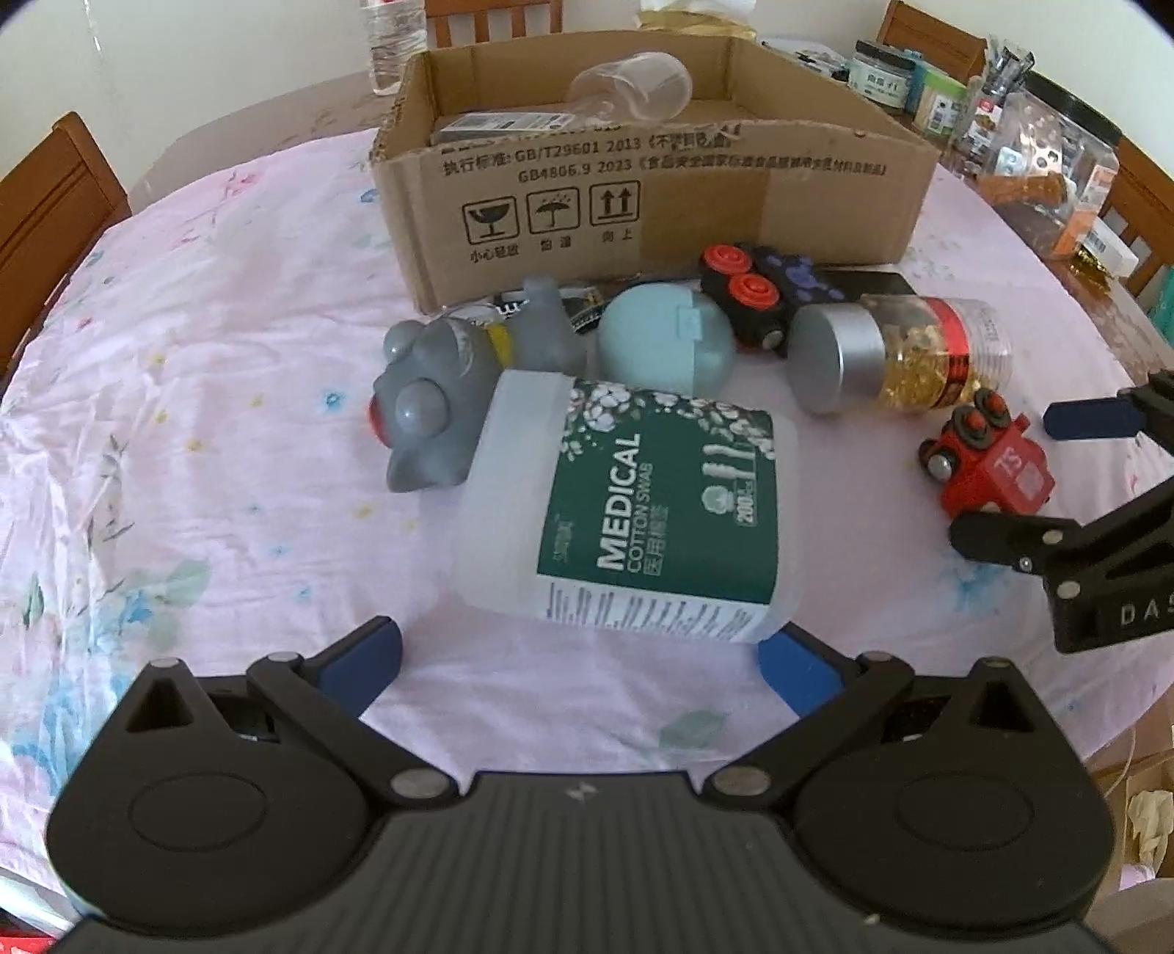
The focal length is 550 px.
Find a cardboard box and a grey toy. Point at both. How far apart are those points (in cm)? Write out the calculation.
Cardboard box: pixel (776, 157), depth ≈ 17.9 cm
Grey toy: pixel (434, 392), depth ≈ 15.0 cm
Gap in the image plane ≈ 16.0 cm
Depth gap = 17.9 - 15.0 = 2.9 cm
Total distance = √(gap in the image plane² + depth gap²) = √(16.0² + 2.9²) = 16.3 cm
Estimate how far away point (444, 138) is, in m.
0.28
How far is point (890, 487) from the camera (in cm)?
17.6
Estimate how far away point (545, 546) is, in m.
0.12
